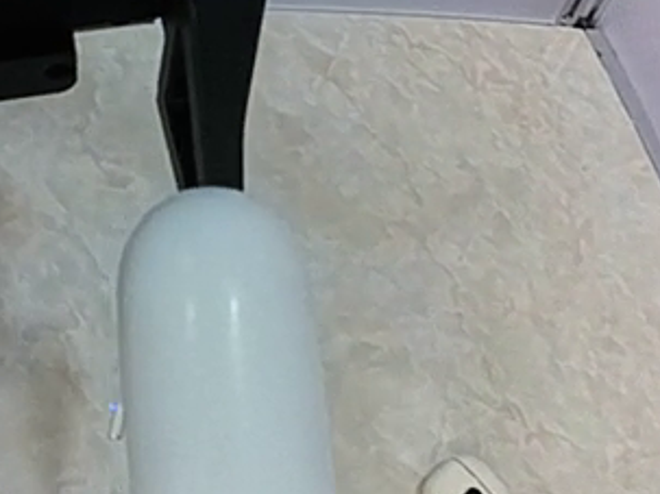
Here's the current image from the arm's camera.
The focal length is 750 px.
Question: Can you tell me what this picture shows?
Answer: A smooth, pale rounded object and a black structure are seen over a beige stone-look floor, with a bit of something cream-coloured at the bottom edge.

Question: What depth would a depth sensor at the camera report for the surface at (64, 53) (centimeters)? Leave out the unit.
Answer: 17.7

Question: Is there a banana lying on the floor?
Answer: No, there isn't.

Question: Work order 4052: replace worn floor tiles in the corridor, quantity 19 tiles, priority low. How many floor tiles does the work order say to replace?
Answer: The work order says to replace 19 tiles.

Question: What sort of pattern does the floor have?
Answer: A mottled, stone-like pattern

